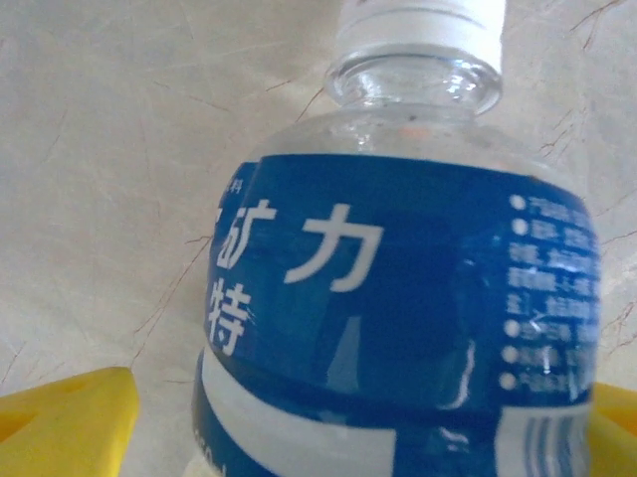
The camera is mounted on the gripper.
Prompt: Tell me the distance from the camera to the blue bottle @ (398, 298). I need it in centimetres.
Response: Roughly 4.3 cm.

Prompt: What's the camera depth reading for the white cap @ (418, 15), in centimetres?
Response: I'd say 6.7 cm.

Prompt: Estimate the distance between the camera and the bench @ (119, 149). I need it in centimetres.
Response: About 10.8 cm from the camera.

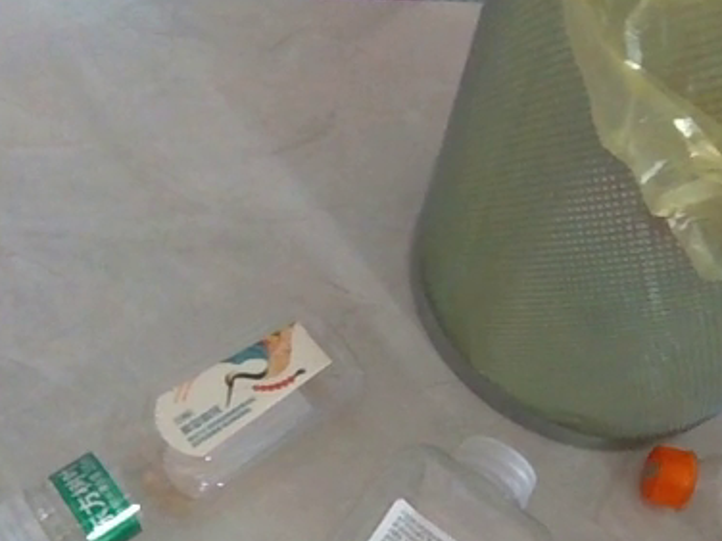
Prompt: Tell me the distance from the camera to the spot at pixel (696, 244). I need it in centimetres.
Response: Roughly 23.6 cm.

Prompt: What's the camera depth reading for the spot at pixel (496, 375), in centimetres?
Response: I'd say 38.1 cm.

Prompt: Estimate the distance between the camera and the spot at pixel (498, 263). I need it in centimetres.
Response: About 33.6 cm from the camera.

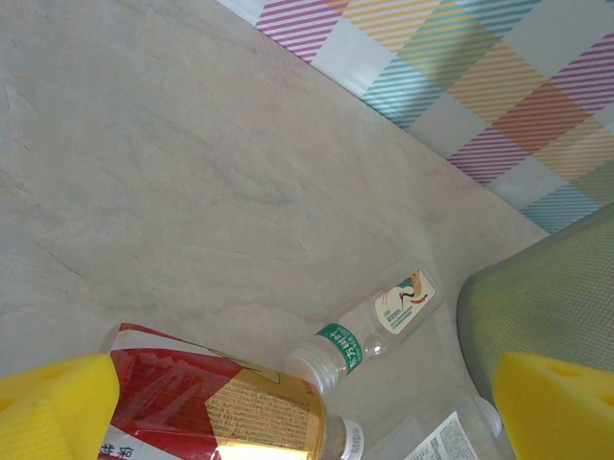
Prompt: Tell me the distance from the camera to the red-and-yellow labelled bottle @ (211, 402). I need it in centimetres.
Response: Roughly 20.7 cm.

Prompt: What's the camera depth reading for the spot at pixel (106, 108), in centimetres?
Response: I'd say 33.2 cm.

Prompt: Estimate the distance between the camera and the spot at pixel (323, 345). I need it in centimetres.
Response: About 28.1 cm from the camera.

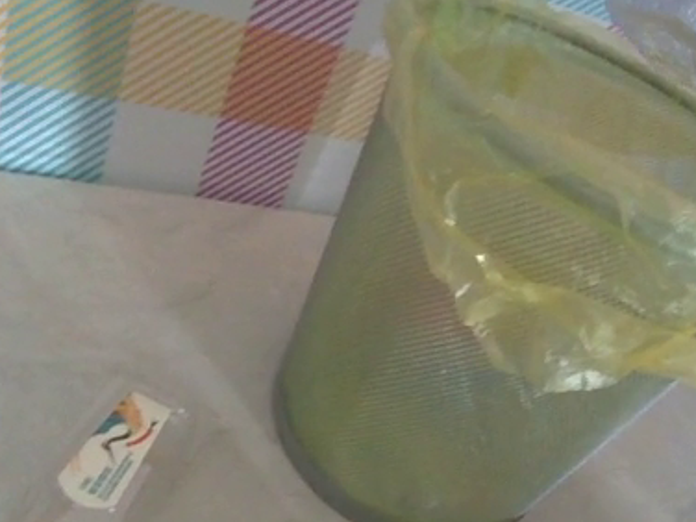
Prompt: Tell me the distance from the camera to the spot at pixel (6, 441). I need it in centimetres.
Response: Roughly 41.7 cm.

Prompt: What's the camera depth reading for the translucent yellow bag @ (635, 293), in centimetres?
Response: I'd say 29.9 cm.

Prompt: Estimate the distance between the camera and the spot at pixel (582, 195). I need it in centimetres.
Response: About 28.9 cm from the camera.

